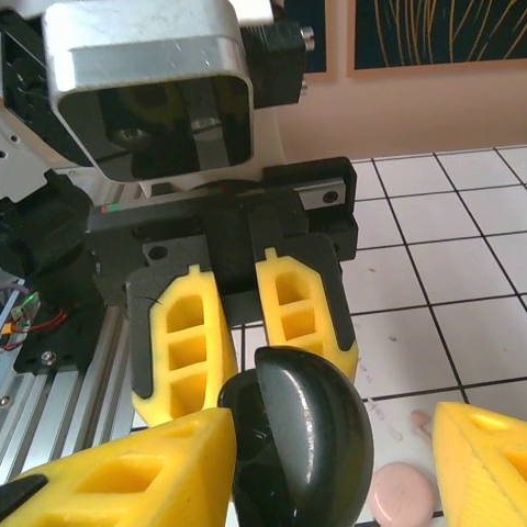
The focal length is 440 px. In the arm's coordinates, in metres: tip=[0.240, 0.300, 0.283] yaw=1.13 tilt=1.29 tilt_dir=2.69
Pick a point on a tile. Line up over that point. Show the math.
Tile: at (499, 342)
Going straight down, the gripper lands at: (332, 428)
Error right in the image ≈ 0.175 m
Error up in the image ≈ 0.224 m
Image right, in the arm's axes = (cos(yaw), sin(yaw)) = (cos(1.13), sin(1.13)) = (0.427, 0.904)
Image up, in the arm's axes = (-sin(yaw), cos(yaw)) = (-0.904, 0.427)
Move = error right × image right + error up × image up = 0.175 × (0.427, 0.904) + 0.224 × (-0.904, 0.427) = (-0.128, 0.254) m
New position = tip + move = (0.240, 0.300) + (-0.128, 0.254) = (0.112, 0.554) m
Distance to move = √((-0.128)² + 0.254²) = 0.284 m
Lined up before moving (within 0.02 m)? 0.284 ≥ 0.02, so no
